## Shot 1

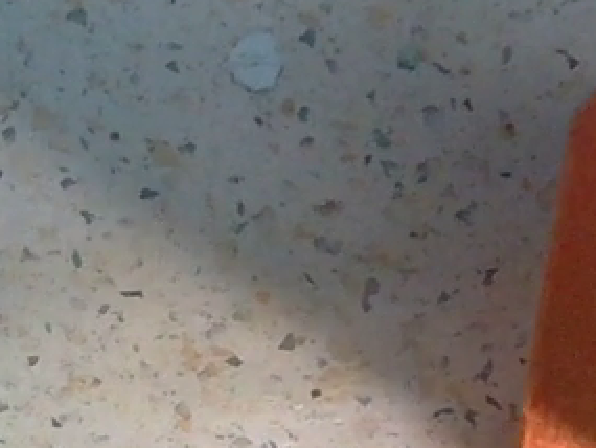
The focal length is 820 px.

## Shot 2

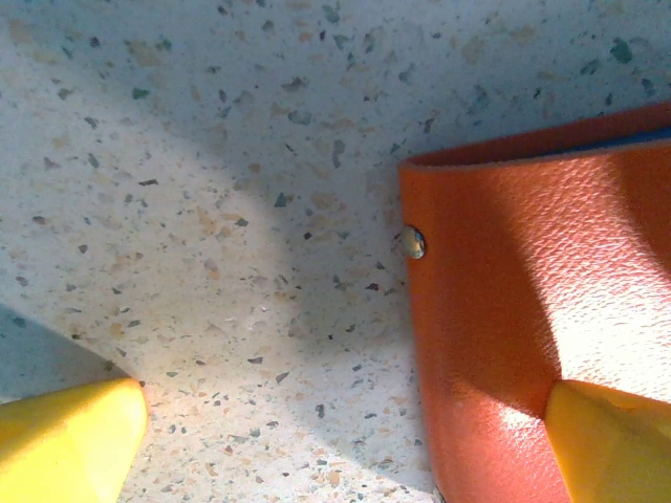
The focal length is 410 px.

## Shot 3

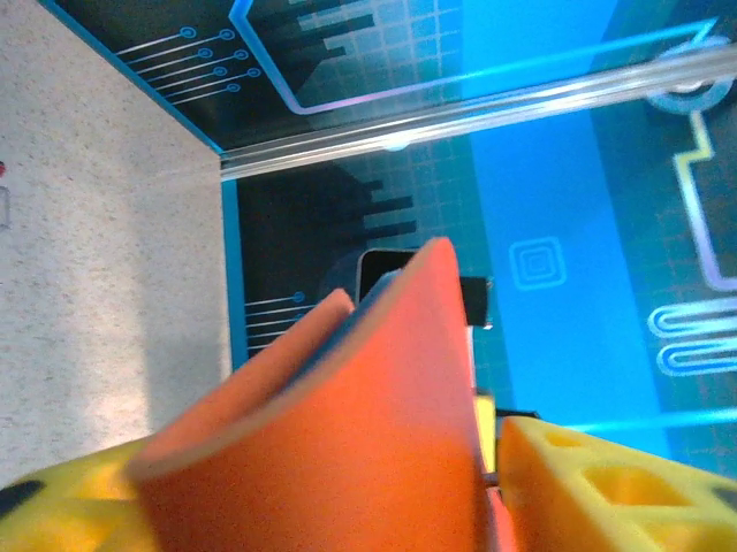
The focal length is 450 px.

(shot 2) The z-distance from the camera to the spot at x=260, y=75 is 3 inches.
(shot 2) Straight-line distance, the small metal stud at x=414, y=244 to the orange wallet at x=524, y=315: 1 inch.
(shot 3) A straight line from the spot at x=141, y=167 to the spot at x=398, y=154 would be 16 inches long.
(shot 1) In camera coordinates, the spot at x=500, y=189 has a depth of 4 inches.
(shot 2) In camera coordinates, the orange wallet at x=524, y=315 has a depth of 3 inches.
